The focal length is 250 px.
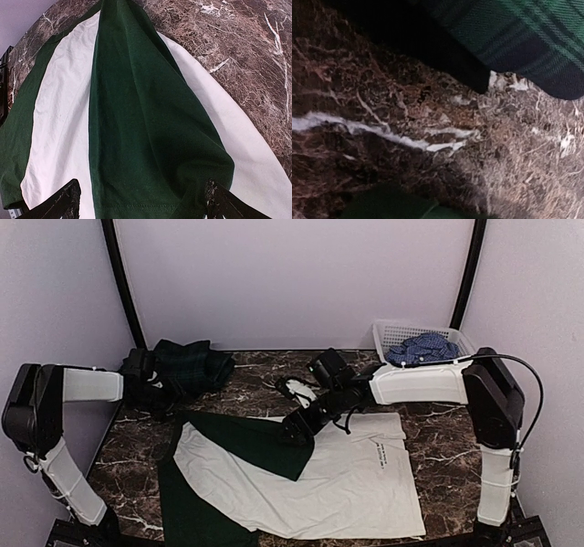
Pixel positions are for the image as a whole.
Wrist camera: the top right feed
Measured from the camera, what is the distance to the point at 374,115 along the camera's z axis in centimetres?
12.4

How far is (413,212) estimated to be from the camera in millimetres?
121

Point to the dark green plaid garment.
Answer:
(542, 5)

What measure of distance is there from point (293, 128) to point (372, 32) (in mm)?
61

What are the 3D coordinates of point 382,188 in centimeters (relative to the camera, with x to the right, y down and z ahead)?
(-3.0, 4.3, 12.7)

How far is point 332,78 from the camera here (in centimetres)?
11.2

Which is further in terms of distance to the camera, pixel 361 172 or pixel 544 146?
pixel 544 146

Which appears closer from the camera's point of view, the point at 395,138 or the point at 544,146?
the point at 395,138

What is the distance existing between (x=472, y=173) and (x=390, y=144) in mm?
61

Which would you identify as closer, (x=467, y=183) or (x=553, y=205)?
(x=467, y=183)

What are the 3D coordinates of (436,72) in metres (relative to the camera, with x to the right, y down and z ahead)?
(-0.001, -0.021, 0.141)

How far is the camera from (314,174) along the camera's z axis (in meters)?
0.109

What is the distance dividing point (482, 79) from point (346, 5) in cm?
7.6

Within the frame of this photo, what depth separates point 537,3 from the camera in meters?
0.083

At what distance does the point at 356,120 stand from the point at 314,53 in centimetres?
3.9

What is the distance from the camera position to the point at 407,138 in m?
0.134

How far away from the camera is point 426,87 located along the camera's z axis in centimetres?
13.9

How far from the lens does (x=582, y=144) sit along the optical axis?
238mm
